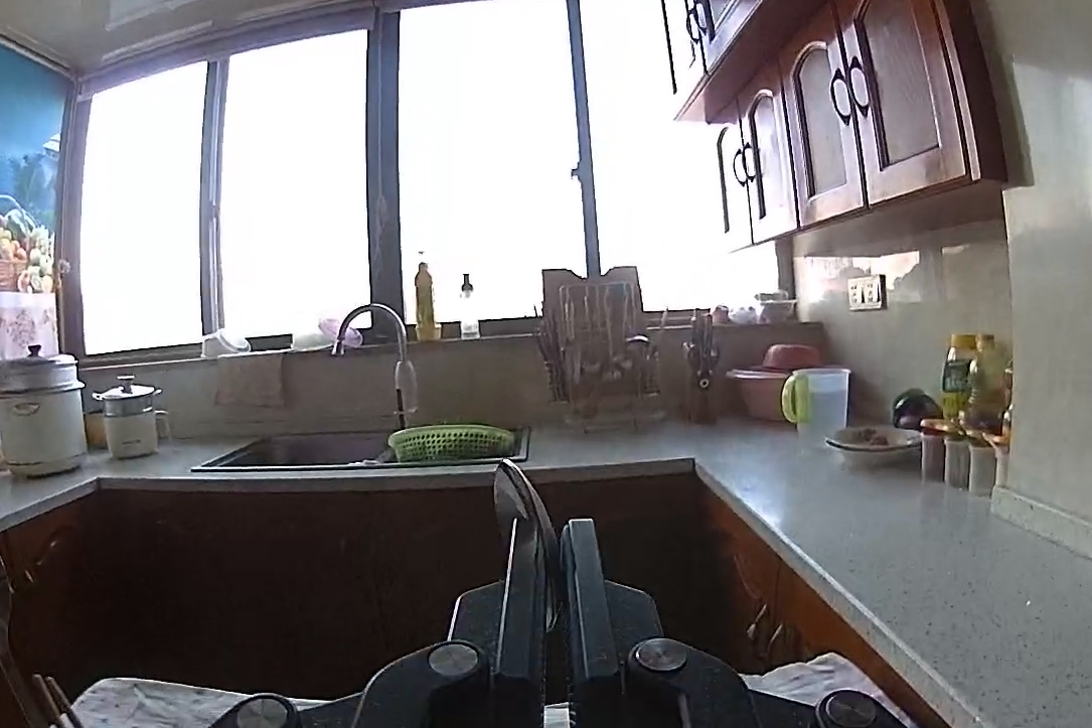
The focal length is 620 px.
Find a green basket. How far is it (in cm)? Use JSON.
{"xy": [433, 440], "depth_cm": 126.8}
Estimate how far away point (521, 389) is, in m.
1.638
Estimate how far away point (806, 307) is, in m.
1.730
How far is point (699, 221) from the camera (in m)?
1.832
